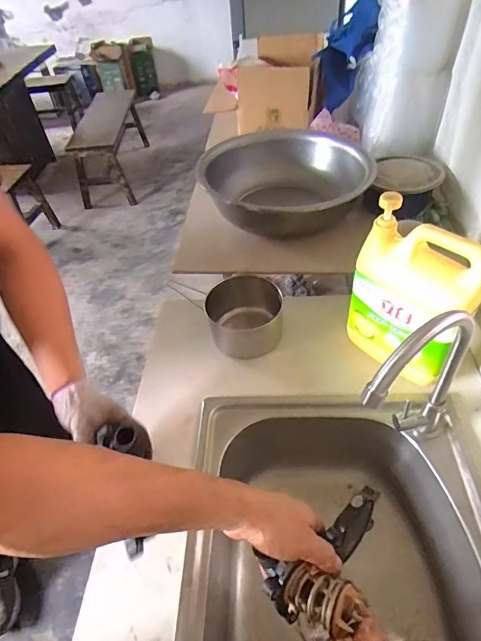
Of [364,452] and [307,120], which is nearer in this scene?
[364,452]

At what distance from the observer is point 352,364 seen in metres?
0.710

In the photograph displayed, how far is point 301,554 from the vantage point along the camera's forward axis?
0.381 meters

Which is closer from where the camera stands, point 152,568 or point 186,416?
point 152,568

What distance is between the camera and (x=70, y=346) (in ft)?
1.968

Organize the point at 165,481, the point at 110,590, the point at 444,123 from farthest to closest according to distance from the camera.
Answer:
the point at 444,123 > the point at 110,590 > the point at 165,481

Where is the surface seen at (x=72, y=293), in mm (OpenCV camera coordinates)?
(-908, -146, 2180)

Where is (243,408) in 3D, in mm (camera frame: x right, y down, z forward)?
(5, 149, 686)

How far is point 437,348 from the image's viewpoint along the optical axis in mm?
629

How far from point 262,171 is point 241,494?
0.843 metres

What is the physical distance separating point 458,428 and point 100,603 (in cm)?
56.9

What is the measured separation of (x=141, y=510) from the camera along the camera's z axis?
34.6cm

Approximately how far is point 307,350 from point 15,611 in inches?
45.38

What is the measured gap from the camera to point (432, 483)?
24.35 inches

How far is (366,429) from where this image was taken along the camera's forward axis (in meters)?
0.673

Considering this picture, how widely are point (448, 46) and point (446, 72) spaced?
0.171ft

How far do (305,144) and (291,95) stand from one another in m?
0.169

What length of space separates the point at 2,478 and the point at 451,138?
40.93 inches

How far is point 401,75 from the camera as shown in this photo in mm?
887

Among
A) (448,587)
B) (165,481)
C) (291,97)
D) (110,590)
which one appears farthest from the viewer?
(291,97)

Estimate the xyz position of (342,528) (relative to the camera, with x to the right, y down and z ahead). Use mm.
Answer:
(111, 226, 439)

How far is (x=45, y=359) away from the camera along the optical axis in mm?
605

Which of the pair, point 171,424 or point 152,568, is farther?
point 171,424
